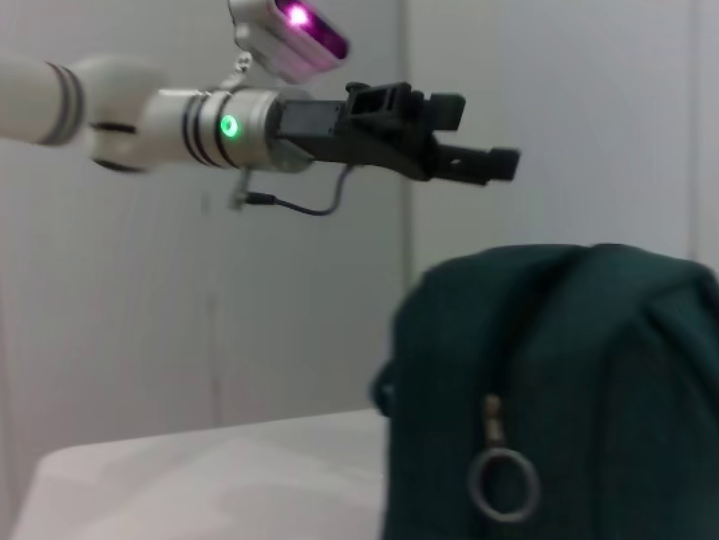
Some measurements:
**Along the camera's optical axis, how much farther is point (40, 35) than point (94, 468)?**
58.9 cm

**How distant is point (417, 16) from point (718, 355)?**
88.4 cm

**What is the depth value of point (194, 8)?**
128.3 cm

